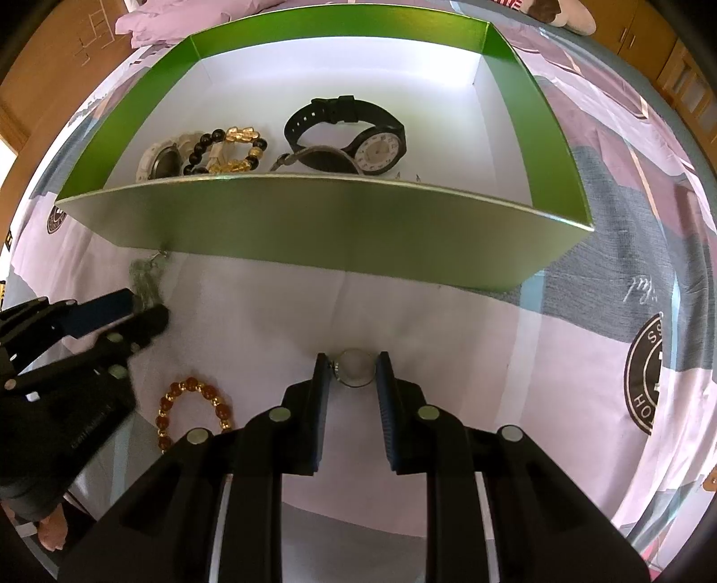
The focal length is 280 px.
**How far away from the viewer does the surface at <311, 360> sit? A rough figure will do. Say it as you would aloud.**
thirteen centimetres

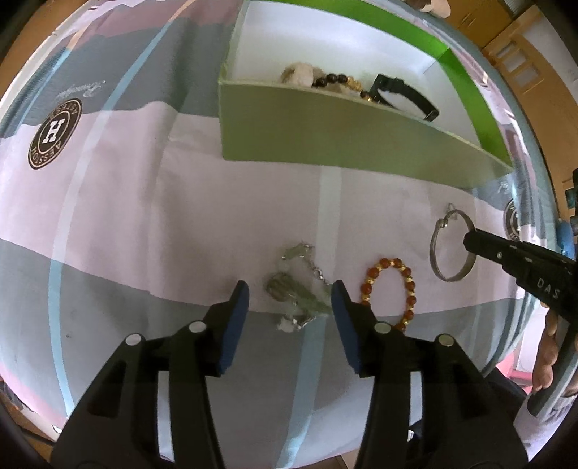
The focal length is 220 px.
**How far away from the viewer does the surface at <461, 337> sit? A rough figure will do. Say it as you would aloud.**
sixteen centimetres

